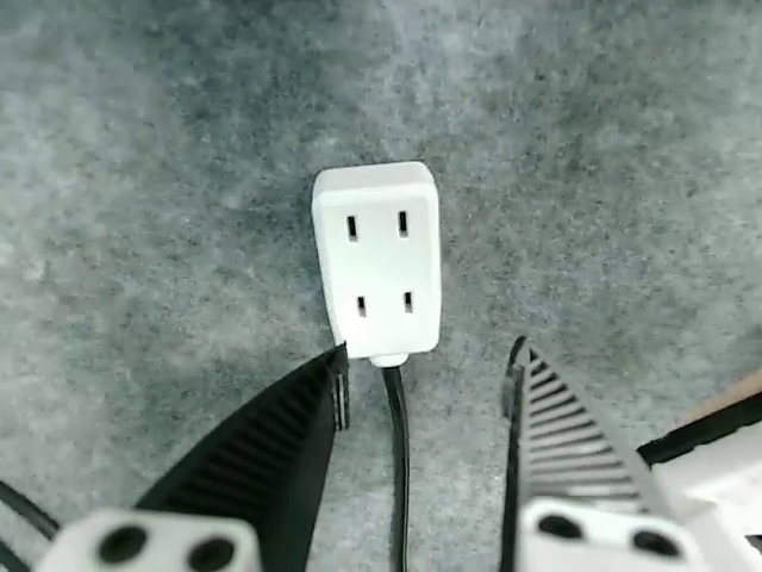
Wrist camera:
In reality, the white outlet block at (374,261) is 3.0 cm wide.
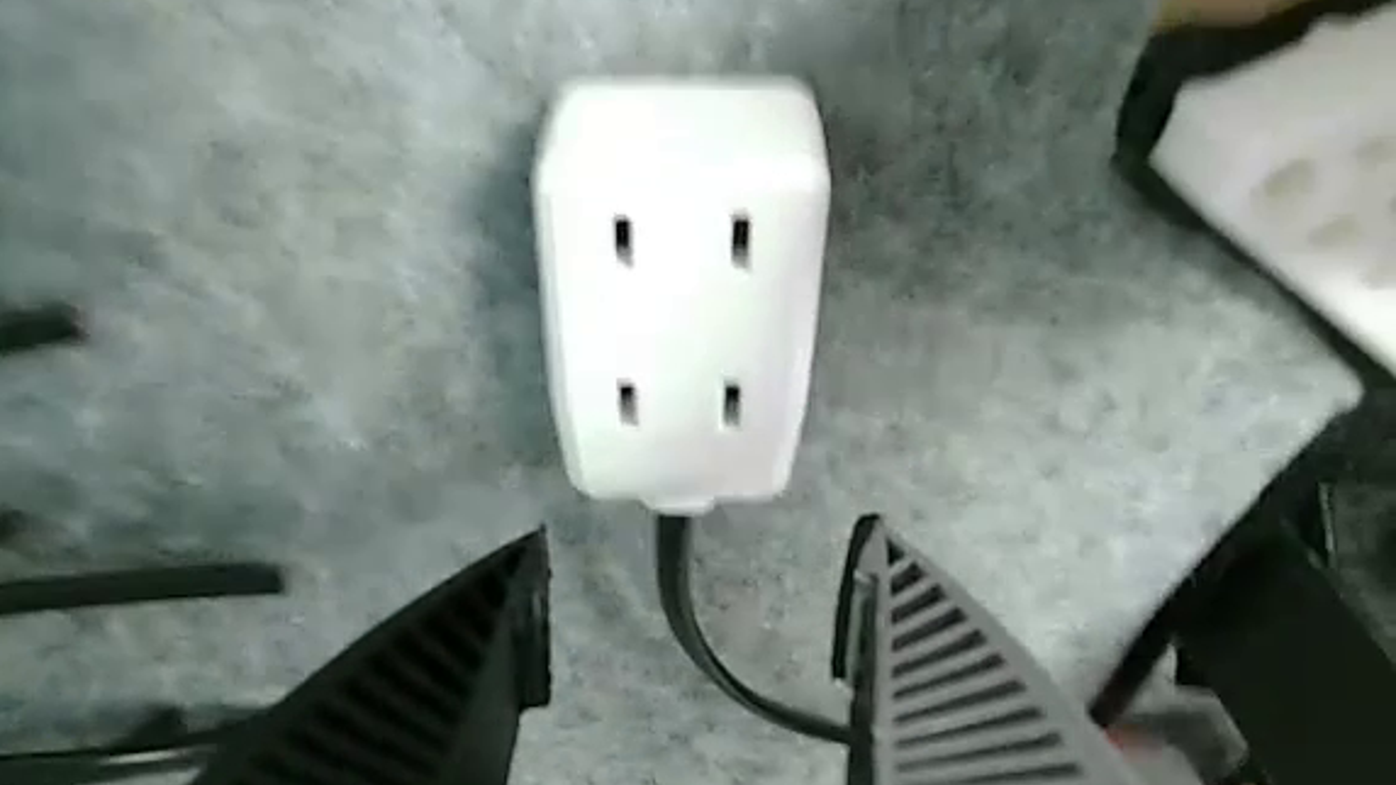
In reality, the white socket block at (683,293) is 3.0 cm wide.
